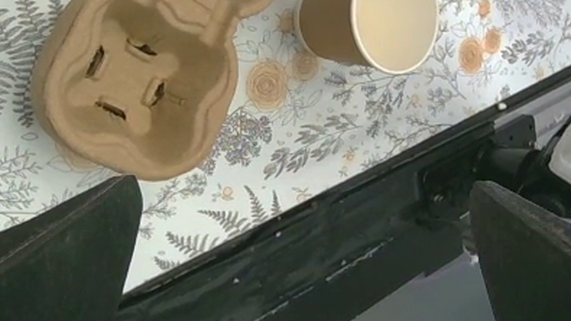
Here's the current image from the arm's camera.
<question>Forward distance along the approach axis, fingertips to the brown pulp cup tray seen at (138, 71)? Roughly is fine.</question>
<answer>About 18 centimeters.</answer>
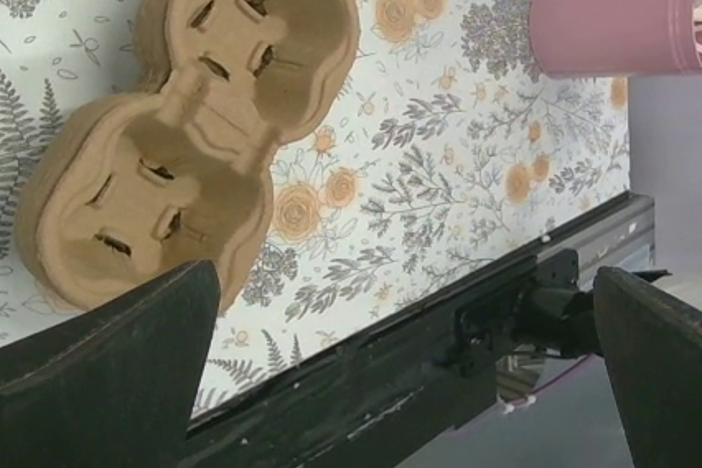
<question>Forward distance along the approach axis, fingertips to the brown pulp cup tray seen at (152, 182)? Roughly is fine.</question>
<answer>About 14 centimeters.</answer>
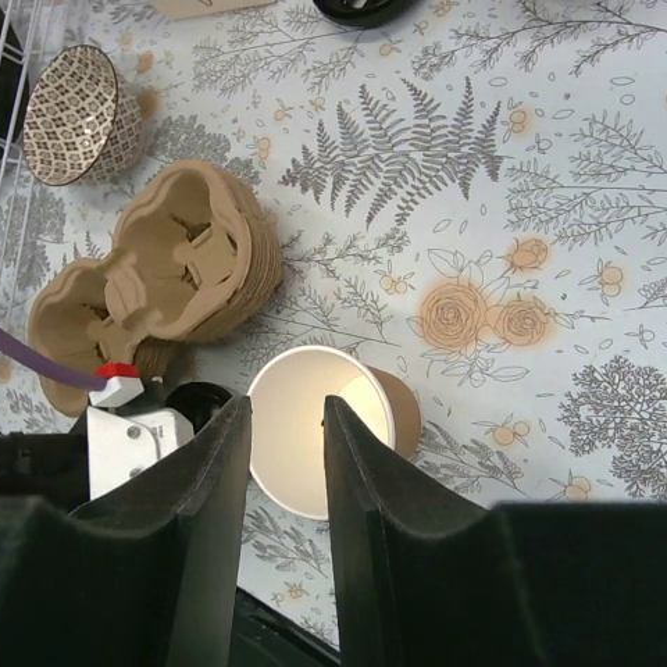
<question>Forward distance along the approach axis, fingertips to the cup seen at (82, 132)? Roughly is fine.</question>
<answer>About 37 centimeters.</answer>
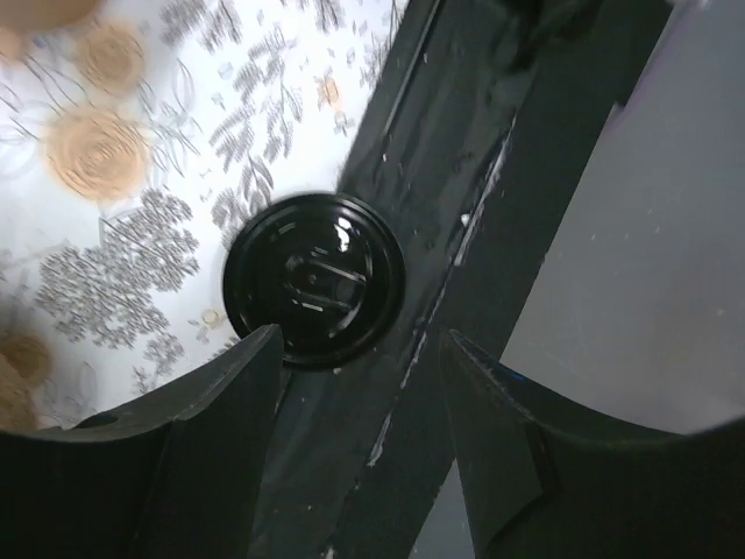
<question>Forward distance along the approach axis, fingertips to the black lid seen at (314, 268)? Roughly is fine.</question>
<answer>About 8 centimeters.</answer>
